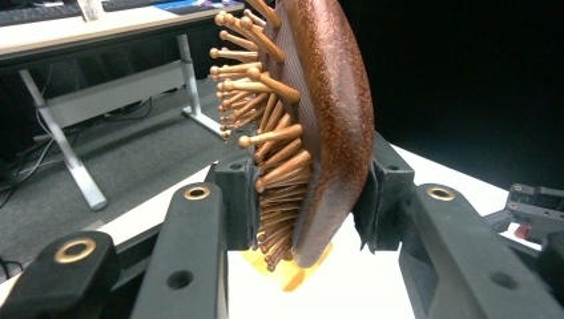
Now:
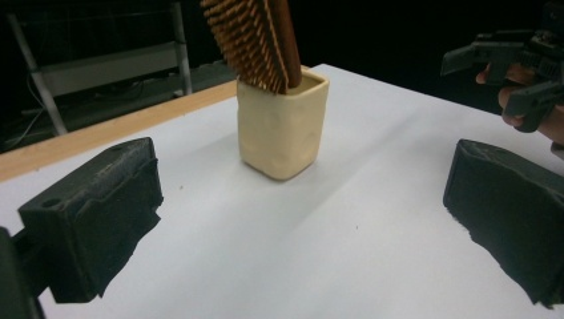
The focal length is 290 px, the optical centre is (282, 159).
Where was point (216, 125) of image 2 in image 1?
hidden
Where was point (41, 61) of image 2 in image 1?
[49, 93]
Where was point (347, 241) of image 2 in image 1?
out of view
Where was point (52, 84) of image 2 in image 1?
[61, 116]
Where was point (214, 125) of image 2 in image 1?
hidden
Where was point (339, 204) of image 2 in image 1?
out of view
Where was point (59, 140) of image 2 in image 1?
hidden
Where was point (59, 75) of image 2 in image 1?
[66, 106]
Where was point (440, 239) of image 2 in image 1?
out of view
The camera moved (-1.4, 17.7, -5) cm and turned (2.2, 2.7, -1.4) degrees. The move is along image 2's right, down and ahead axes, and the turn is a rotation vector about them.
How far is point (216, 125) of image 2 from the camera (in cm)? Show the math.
In image 1: hidden, so can't triangulate
Depth ≈ 44.5 cm
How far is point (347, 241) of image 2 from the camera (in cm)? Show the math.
In image 1: out of view, so can't triangulate
Depth ≈ 28.1 cm
